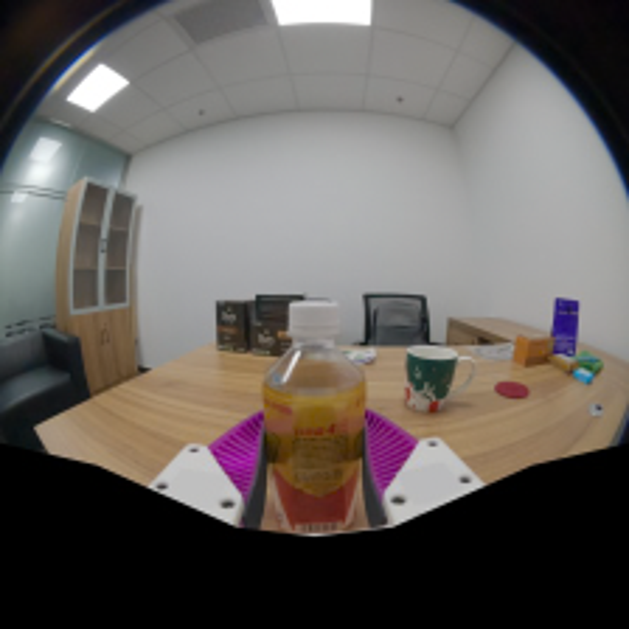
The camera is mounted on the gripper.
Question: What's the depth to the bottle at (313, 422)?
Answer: 9.9 centimeters

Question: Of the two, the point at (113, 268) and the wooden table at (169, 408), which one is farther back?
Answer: The point at (113, 268)

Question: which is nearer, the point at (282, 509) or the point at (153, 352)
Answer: The point at (282, 509)

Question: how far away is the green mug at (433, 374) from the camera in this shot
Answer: 31.0 centimeters

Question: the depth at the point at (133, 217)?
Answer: 164.4 centimeters

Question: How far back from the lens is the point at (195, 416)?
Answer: 30.1 centimeters

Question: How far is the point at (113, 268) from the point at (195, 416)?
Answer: 210.6 centimeters

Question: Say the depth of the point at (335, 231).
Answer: 171.2 centimeters

